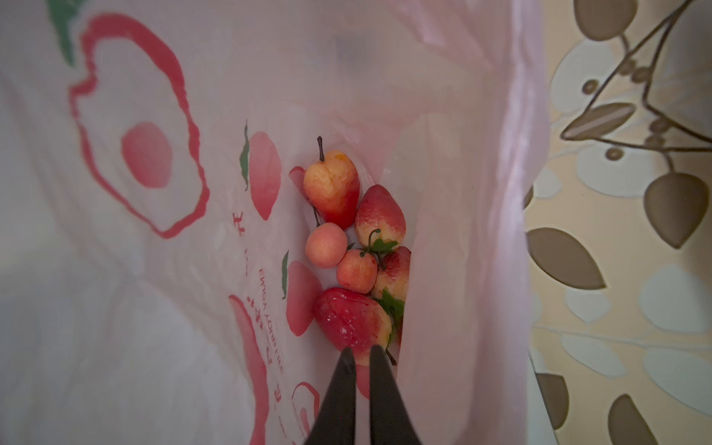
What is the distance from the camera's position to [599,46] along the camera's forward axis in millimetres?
312

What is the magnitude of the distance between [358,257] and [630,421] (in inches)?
18.95

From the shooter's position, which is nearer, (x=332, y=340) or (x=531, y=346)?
(x=332, y=340)

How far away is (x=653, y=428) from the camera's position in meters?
0.35

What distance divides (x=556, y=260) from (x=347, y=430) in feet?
1.53

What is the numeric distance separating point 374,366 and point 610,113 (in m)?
0.43

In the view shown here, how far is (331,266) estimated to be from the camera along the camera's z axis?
25.4 centimetres

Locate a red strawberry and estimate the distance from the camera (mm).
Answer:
(350, 318), 238 mm

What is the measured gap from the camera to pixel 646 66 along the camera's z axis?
286mm

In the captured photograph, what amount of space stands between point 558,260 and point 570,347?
0.449 feet

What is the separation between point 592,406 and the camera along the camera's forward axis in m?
0.41

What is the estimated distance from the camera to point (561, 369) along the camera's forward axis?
430mm

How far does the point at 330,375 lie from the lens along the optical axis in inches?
9.50

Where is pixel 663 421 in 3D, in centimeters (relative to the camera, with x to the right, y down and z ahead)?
(41.7, 25.2, 34.5)

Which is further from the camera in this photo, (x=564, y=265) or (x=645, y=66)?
(x=564, y=265)

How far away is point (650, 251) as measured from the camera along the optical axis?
1.045 ft

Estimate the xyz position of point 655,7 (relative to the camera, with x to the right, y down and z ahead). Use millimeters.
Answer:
(335, -226, 271)
